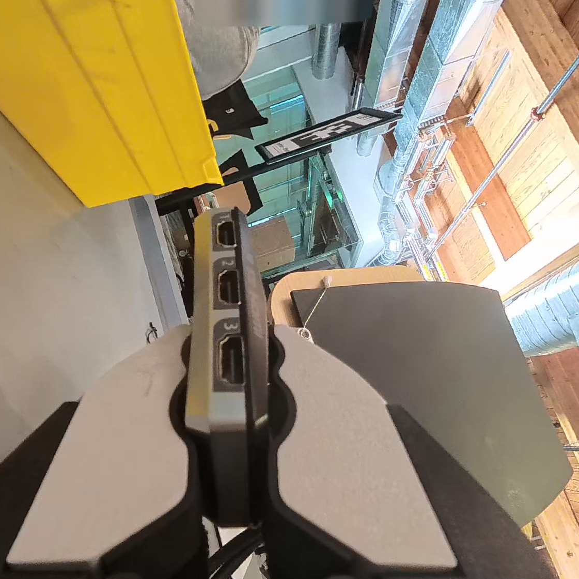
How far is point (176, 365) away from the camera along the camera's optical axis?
0.101 meters

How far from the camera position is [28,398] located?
14.6 cm

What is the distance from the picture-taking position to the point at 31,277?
186 millimetres

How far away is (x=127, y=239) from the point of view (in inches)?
15.94

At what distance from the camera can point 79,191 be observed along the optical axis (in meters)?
0.291

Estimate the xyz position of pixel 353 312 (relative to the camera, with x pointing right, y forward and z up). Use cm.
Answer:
(6.1, 44.5, -2.8)

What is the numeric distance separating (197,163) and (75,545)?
0.278 m

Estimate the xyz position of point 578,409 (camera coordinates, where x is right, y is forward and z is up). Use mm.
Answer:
(2466, 3846, -1092)

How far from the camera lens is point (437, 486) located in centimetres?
7.4

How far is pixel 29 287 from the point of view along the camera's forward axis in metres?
0.181

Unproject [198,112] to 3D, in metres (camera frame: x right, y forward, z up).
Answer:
(-0.057, 0.266, 0.102)

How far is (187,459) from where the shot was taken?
0.238 ft

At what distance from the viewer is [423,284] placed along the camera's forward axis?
21.18 inches
